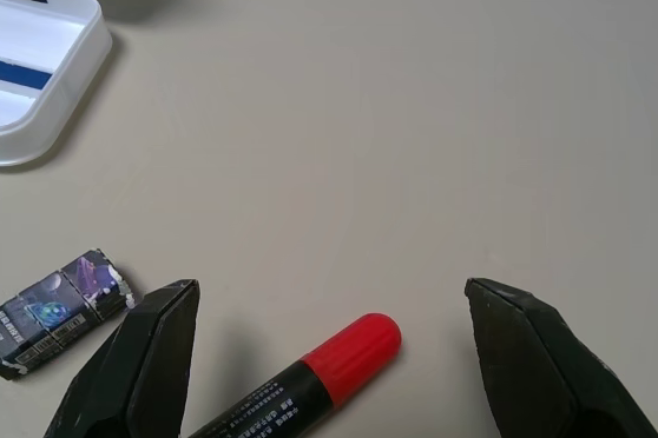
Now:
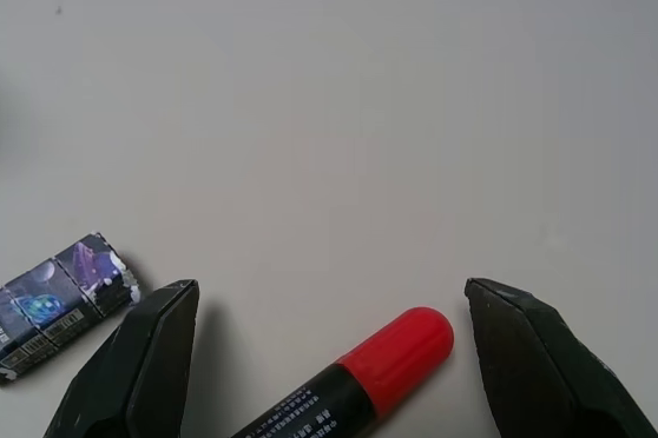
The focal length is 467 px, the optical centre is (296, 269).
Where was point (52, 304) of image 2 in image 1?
[59, 310]
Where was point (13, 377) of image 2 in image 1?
[24, 372]
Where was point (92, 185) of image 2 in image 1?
[92, 205]
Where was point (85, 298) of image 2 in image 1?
[87, 305]
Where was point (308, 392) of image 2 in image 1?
[275, 384]
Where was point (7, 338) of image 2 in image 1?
[22, 339]
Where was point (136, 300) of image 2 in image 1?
[130, 306]
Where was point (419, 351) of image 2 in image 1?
[370, 350]
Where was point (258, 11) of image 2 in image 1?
[241, 46]
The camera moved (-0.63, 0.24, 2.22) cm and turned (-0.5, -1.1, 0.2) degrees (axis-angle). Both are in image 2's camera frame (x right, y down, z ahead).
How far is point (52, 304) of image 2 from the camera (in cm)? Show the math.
Match in image 1: (59, 310)
Lens distortion: small
With the camera's turn undone = (59, 310) rotated by (0.5, 1.1, -0.2) degrees = (70, 306)
Parallax in x = 70 − 52 = 18 px
Pixels from centre = 70 − 296 = -226 px
Depth = (focal length × move right − pixels from centre × move ahead) ÷ parallax = (467 × (-0.63) − (-226) × 2.22) ÷ 18 = (-294.21 − (-501.72)) ÷ 18 = 207.51 ÷ 18 = 11.5 cm
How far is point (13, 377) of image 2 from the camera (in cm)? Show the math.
Match in image 1: (24, 372)
Lens distortion: small
With the camera's turn undone = (24, 372) rotated by (0.5, 1.1, -0.2) degrees = (37, 368)
Parallax in x = 37 − 13 = 24 px
Pixels from centre = 37 − 296 = -259 px
Depth = (focal length × move right − pixels from centre × move ahead) ÷ parallax = (467 × (-0.63) − (-259) × 2.22) ÷ 24 = (-294.21 − (-574.98)) ÷ 24 = 280.77 ÷ 24 = 11.7 cm
